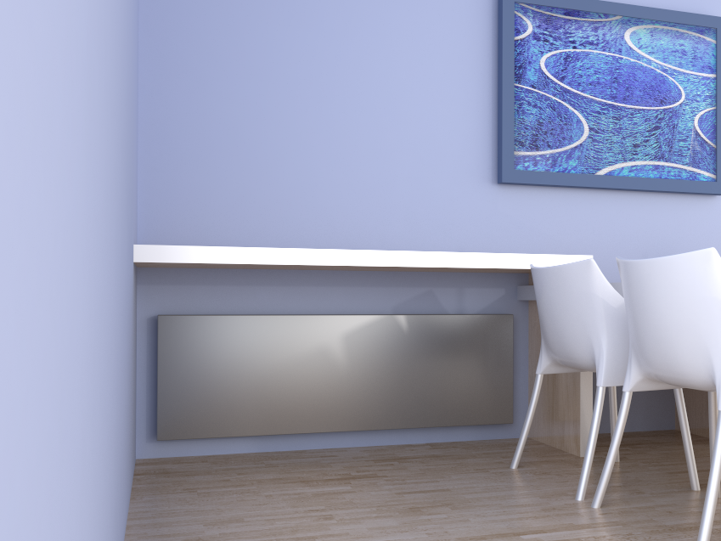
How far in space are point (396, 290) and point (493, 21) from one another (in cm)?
135

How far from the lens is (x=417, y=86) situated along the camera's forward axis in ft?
11.3

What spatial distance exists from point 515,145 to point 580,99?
41 cm

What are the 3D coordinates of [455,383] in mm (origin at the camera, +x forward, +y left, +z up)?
(3351, -427, -507)

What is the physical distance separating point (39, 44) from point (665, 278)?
1.84 metres

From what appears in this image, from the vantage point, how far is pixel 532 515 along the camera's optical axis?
223cm

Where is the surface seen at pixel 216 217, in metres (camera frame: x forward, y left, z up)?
(3.19, 0.60, 0.22)

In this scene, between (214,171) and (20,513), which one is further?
(214,171)

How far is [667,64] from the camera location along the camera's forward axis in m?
3.71

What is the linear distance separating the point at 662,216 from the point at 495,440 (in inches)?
55.9

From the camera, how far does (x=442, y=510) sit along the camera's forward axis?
2.31 m

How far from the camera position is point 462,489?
2555 millimetres

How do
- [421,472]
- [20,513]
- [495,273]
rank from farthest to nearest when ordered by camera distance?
[495,273] → [421,472] → [20,513]

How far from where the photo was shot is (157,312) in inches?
123

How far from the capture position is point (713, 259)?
6.35 ft

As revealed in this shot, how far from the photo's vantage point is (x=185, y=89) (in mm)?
3178

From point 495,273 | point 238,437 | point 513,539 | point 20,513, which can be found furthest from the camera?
point 495,273

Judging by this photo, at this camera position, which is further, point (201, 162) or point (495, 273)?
point (495, 273)

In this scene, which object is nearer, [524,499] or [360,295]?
[524,499]

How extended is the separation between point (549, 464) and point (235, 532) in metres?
1.38

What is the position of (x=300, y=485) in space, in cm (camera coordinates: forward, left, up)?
(262, 21, -75)

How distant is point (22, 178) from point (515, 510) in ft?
6.82

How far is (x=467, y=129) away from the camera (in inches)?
138
